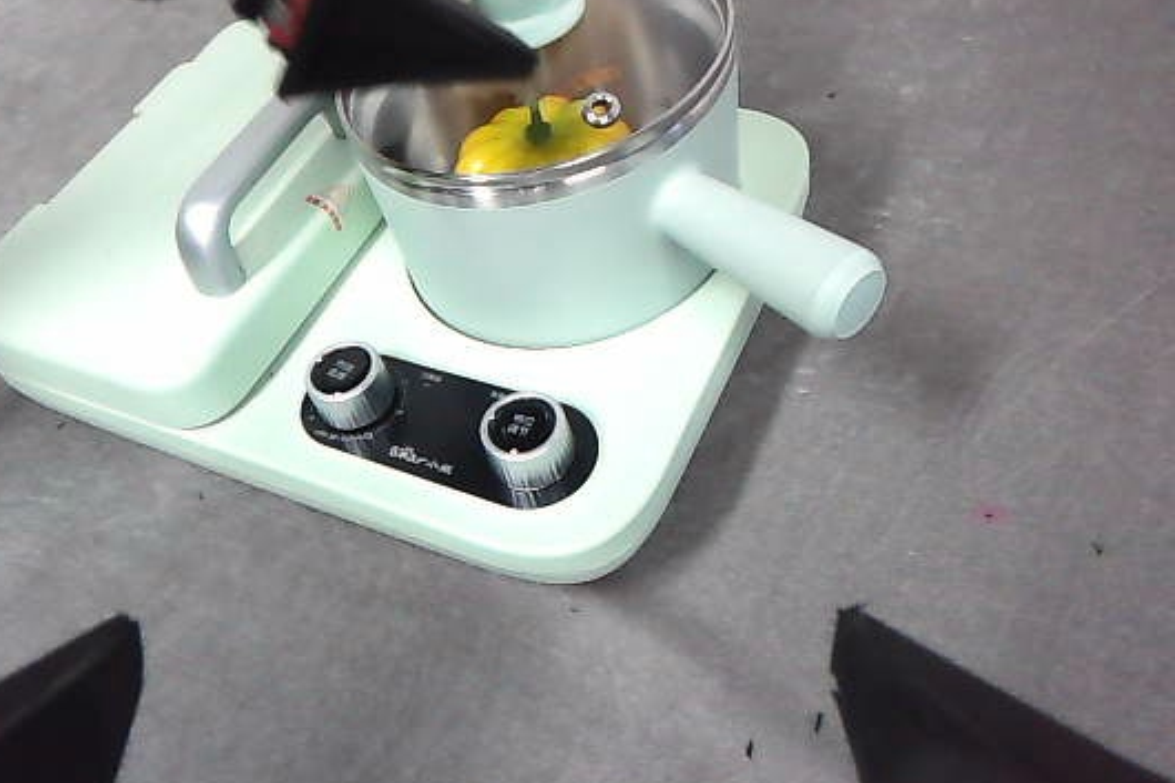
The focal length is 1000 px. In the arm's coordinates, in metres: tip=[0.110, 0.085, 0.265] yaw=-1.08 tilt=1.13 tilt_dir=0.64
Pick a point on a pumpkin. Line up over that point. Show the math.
Pumpkin: at (537, 136)
Going straight down, the gripper lands: below the image
Offset right in the image ≈ -0.014 m
Offset up in the image ≈ 0.298 m
Image right, in the arm's axes = (cos(yaw), sin(yaw)) = (cos(-1.08), sin(-1.08)) = (0.471, -0.882)
Image up, in the arm's axes = (-sin(yaw), cos(yaw)) = (0.882, 0.471)
Move = offset right · image right + offset up · image up = -0.014 · (0.471, -0.882) + 0.298 · (0.882, 0.471) = (0.256, 0.153) m
Goal = tip + move = (0.110, 0.085) + (0.256, 0.153) = (0.366, 0.238) m
Distance to move = √(0.256² + 0.153²) = 0.298 m
Lined up before moving (within 0.02 m)? 0.298 ≥ 0.02, so no
